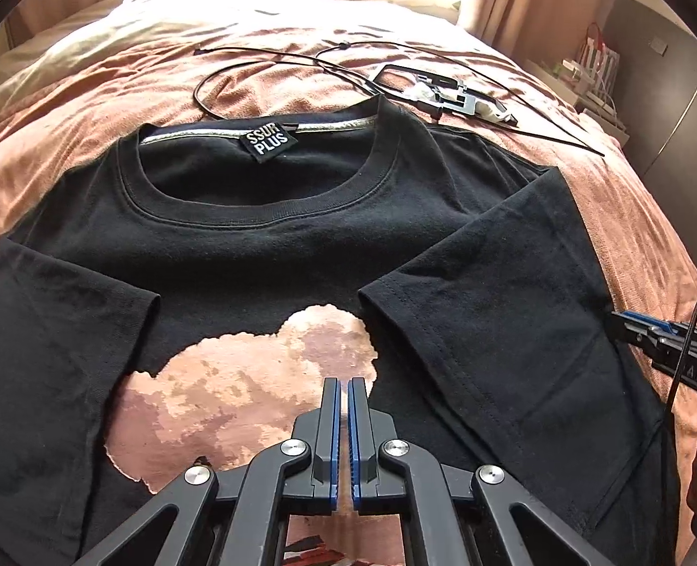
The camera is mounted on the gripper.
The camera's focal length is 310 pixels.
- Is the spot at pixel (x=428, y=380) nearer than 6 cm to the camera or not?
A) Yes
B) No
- B
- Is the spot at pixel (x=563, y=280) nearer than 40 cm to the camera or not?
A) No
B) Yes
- B
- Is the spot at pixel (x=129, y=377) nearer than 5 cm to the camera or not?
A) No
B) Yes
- A
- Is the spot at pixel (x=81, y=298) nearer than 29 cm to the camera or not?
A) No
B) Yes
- B
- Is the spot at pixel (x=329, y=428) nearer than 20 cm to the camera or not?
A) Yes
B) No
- A
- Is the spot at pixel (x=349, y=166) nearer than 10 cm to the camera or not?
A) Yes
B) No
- B
